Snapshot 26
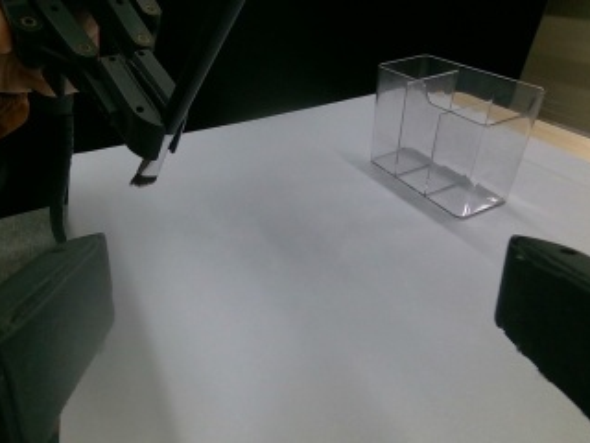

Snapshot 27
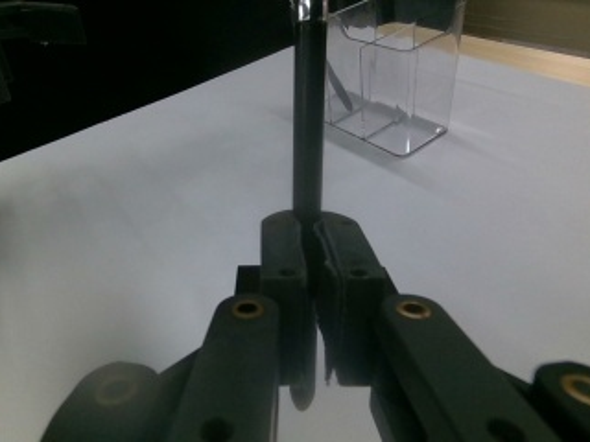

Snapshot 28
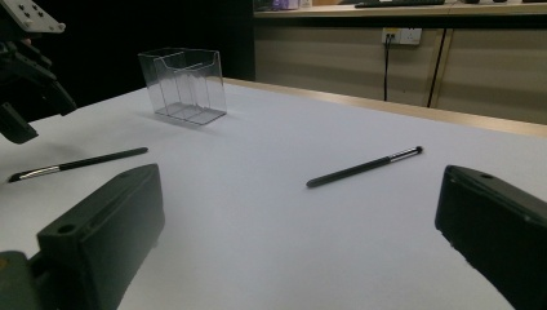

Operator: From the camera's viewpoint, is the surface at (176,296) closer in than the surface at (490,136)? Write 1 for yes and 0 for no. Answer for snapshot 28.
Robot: 1
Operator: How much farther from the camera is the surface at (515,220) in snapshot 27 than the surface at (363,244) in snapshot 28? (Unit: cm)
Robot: 4.1cm
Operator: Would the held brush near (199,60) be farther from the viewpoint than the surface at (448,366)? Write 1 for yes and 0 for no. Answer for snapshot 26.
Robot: 0
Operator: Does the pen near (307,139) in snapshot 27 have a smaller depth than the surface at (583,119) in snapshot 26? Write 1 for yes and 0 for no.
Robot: 1
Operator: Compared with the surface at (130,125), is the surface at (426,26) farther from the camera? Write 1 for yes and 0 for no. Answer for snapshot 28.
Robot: 1
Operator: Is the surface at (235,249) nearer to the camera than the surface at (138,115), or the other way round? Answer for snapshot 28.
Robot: The surface at (235,249)
